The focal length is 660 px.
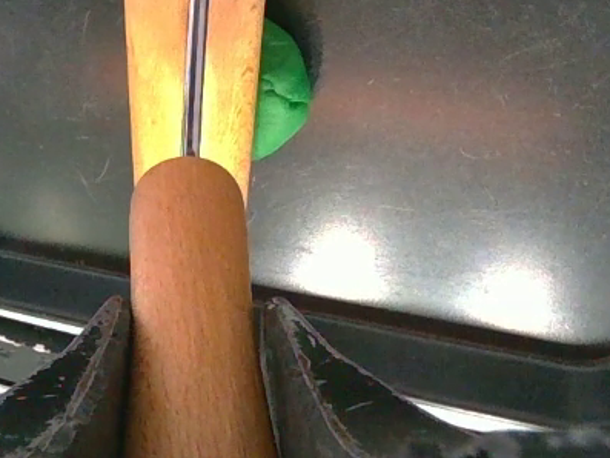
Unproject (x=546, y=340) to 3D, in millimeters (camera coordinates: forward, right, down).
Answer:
(279, 94, 44)

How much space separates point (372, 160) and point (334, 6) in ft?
0.19

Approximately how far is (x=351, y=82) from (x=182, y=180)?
9.5cm

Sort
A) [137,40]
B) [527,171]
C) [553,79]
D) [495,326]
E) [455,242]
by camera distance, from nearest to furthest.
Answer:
1. [137,40]
2. [553,79]
3. [527,171]
4. [455,242]
5. [495,326]

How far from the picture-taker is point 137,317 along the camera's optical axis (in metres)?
0.13

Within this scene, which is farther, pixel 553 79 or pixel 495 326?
pixel 495 326

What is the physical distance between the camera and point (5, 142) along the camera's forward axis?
269 millimetres

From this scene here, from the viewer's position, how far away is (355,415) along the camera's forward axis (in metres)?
0.08

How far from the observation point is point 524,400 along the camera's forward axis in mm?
276

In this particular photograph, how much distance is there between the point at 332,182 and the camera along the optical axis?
0.25 meters

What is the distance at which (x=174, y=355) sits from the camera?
11.6 cm

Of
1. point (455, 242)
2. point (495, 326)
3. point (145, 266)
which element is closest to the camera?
point (145, 266)

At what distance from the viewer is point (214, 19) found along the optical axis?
0.17 meters

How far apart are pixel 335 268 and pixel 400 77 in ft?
0.29

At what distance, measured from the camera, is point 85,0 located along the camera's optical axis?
22.2 cm

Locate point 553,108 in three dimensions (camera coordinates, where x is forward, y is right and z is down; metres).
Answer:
(0.218, 0.076, -0.037)

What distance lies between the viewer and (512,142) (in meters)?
0.23

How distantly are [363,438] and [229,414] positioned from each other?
40 millimetres

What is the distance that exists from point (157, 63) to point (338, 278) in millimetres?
135

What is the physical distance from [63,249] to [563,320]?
0.712 ft

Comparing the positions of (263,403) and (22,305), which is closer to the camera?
(263,403)

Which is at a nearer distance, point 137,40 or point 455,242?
point 137,40

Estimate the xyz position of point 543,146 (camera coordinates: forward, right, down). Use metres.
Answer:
(0.227, 0.076, -0.027)
